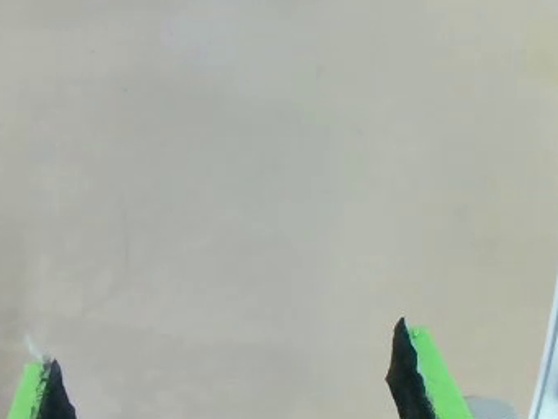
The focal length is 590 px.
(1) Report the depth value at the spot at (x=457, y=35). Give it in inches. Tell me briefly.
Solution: It's 12.1 inches away.
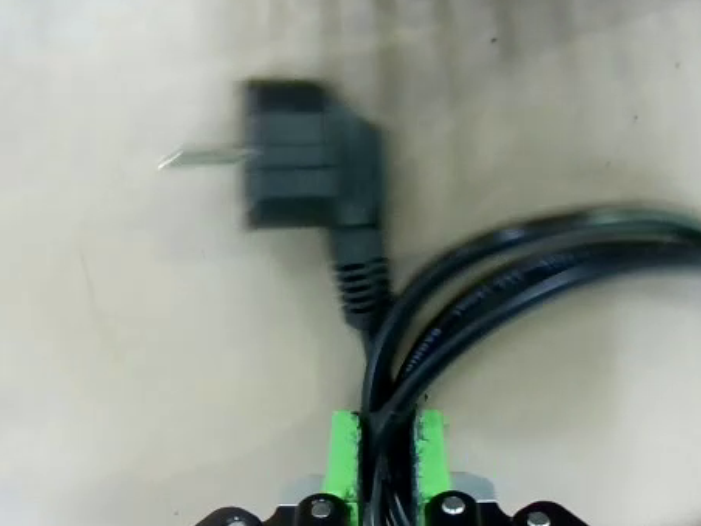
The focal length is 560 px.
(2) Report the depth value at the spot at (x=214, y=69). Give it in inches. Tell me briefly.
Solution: It's 6.1 inches away.
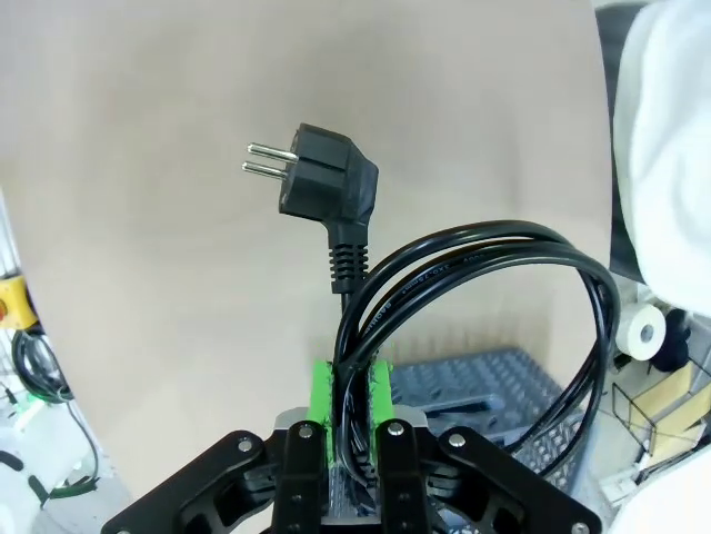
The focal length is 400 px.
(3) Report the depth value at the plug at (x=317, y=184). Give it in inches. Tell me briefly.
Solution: It's 5.4 inches away.
